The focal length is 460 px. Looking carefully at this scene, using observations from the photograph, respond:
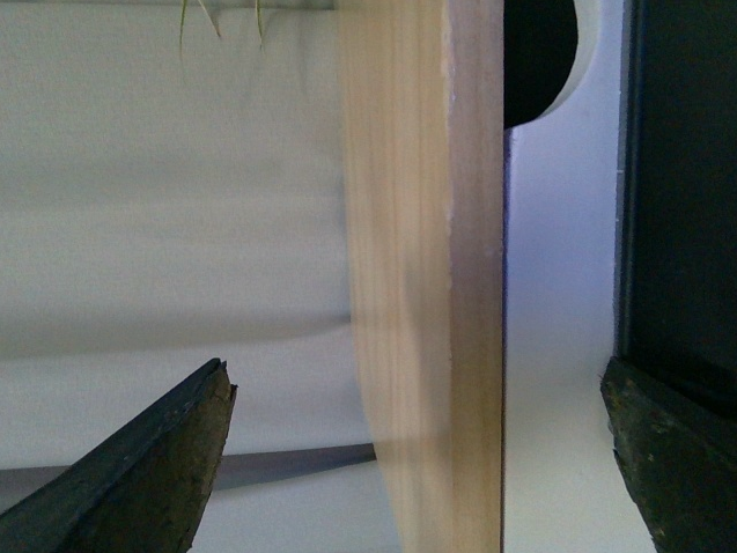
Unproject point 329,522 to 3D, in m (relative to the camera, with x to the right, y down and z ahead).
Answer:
(-0.029, 0.180, 0.333)

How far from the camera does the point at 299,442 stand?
0.334 m

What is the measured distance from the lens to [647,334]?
0.298 ft

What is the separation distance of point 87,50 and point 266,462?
0.960ft

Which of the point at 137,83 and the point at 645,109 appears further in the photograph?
the point at 137,83

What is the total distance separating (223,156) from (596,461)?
282mm

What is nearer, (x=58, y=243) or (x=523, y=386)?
(x=523, y=386)

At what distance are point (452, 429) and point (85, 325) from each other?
0.299m

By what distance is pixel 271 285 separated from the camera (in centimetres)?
32.8

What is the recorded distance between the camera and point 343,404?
33.8cm

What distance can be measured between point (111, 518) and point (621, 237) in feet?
0.325

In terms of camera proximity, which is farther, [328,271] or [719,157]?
[328,271]

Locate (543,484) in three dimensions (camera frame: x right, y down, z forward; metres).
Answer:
(0.038, 0.045, 0.099)

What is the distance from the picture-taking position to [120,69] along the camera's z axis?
287 mm

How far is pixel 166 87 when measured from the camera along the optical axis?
0.293m

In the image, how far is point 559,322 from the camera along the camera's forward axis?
3.64 inches

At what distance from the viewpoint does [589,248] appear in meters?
0.091

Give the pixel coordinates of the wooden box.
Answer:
(422,229)
